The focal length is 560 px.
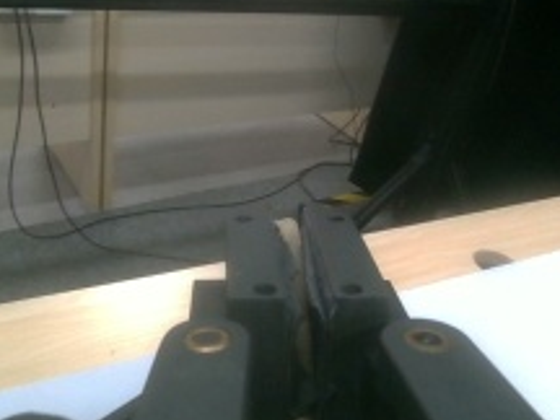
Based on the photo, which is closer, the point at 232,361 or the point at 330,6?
the point at 232,361

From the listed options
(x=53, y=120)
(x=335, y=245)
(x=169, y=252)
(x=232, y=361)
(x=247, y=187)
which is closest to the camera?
(x=232, y=361)

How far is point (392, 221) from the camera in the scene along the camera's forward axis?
1770 mm

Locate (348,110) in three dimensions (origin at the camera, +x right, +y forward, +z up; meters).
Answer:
(0.232, 1.971, 0.344)

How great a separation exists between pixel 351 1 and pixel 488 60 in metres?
0.476

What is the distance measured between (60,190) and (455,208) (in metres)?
1.159

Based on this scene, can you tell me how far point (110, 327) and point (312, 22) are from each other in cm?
141.1

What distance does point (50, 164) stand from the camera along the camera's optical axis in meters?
1.479

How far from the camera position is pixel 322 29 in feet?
5.579

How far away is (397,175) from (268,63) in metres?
0.506

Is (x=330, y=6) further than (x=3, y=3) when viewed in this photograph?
Yes

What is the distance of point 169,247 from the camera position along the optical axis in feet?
5.026

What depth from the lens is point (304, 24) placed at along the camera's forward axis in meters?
1.658

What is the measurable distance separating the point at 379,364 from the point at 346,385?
1.2 cm

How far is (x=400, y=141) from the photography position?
1693mm

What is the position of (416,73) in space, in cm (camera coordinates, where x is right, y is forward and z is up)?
(36.3, 155.9, 36.8)

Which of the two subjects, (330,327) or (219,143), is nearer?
(330,327)

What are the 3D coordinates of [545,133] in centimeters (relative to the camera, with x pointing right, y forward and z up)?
(67.8, 150.4, 19.6)

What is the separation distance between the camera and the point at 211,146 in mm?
2052

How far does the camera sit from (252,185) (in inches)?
74.93

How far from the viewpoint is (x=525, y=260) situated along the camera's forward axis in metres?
0.589

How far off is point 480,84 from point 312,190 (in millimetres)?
647

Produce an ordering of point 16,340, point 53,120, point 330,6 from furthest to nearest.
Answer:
point 53,120 → point 330,6 → point 16,340
